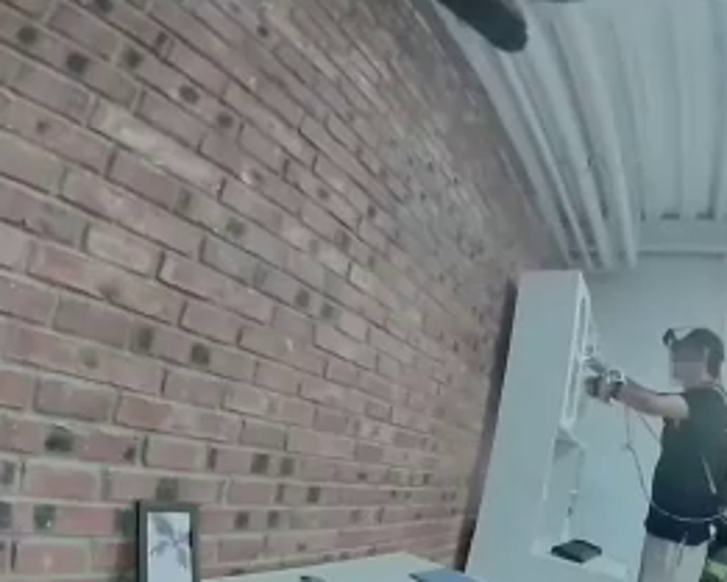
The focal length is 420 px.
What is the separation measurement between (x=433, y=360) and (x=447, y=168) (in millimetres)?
630

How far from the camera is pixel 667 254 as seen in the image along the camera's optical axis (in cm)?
260.0

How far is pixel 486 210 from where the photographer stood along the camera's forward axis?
5.455ft

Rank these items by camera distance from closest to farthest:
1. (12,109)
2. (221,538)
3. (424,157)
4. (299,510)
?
(12,109)
(221,538)
(299,510)
(424,157)

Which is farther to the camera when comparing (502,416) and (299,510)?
(502,416)

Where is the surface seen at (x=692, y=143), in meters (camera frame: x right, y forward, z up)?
(1.774, 2.045, 0.913)

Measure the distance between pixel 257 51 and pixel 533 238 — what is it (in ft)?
5.717

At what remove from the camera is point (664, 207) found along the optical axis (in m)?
2.589

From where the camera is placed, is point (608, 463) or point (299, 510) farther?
point (608, 463)

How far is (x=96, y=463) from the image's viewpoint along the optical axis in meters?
0.507

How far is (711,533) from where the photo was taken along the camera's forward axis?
3.645 ft

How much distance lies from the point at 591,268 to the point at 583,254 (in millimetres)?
188

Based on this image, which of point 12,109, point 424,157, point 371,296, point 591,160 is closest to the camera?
point 12,109

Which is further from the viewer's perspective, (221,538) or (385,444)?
(385,444)

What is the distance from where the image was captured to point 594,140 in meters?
1.890

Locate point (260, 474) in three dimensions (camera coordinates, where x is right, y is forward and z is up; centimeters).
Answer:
(-20.2, 73.9, -34.7)

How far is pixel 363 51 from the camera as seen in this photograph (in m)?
1.078

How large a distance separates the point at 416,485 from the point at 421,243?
2.432ft

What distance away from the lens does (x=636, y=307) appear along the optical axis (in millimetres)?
2560

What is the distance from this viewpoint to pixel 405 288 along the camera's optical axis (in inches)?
46.28

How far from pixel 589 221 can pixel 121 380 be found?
2448mm

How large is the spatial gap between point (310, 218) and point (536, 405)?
1149 mm

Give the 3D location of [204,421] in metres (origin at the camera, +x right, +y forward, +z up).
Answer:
(-0.272, 0.662, -0.213)
